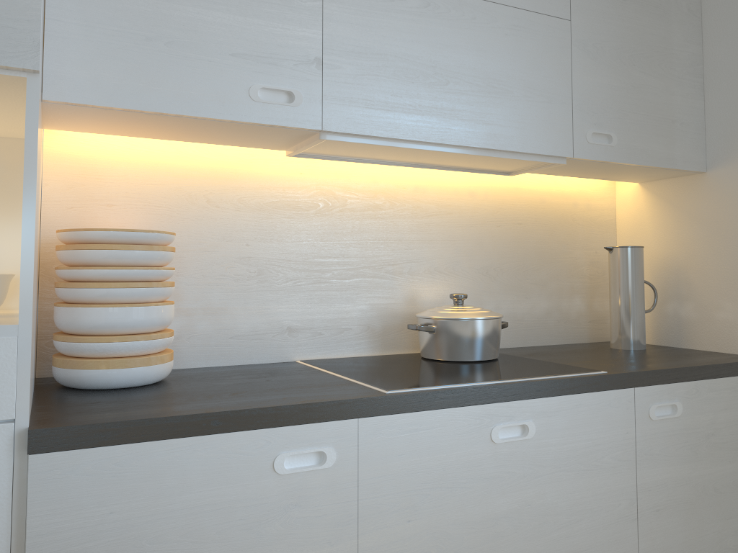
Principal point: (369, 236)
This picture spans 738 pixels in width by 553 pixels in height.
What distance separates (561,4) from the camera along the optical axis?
6.23 ft

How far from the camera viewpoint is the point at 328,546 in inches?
49.9

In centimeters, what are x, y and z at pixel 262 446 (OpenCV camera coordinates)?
(-20, 40, 122)

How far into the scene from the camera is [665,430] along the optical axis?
5.62 ft

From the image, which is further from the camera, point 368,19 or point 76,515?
point 368,19

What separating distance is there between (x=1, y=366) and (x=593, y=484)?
1.34 metres

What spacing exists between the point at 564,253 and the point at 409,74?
1.07 meters

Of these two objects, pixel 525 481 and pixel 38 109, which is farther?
pixel 525 481

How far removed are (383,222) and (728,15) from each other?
4.36 feet

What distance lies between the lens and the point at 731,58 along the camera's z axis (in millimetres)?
2086

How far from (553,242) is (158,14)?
5.17ft

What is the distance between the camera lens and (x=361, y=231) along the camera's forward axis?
6.54 ft

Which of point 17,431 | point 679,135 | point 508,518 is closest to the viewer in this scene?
point 17,431

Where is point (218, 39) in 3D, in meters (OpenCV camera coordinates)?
(-0.34, -0.44, 1.43)

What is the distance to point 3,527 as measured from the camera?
40.9 inches

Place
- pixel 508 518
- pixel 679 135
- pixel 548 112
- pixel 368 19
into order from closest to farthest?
pixel 508 518 < pixel 368 19 < pixel 548 112 < pixel 679 135

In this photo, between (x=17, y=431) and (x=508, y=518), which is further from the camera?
(x=508, y=518)

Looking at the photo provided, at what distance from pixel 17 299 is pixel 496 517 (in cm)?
125

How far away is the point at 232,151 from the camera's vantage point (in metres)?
1.82

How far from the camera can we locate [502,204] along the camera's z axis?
2.25 meters

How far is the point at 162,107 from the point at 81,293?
0.44m

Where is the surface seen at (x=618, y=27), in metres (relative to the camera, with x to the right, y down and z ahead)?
(0.78, -0.65, 2.00)

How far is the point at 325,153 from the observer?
178 cm
